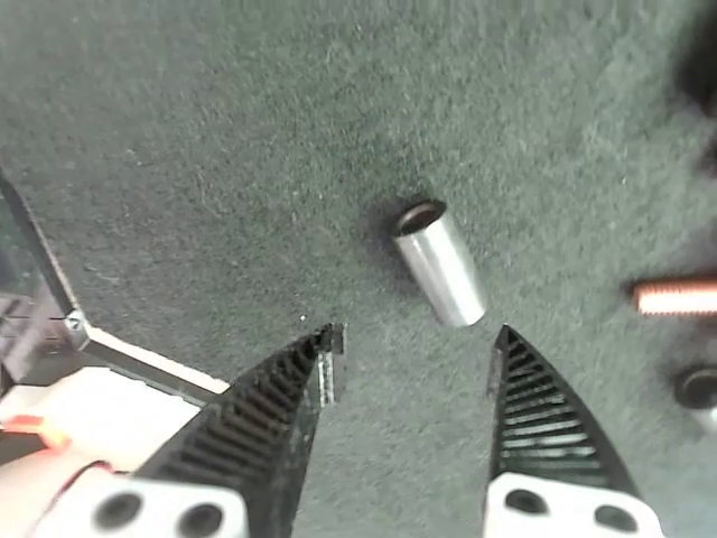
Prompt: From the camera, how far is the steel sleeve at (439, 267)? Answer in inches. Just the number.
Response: 6.0

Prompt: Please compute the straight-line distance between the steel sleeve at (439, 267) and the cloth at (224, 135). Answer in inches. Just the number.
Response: 2.9

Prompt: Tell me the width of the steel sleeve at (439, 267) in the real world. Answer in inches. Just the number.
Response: 0.7

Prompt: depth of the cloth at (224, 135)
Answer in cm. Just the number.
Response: 14.9

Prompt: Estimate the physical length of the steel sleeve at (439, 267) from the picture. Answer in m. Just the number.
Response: 0.043

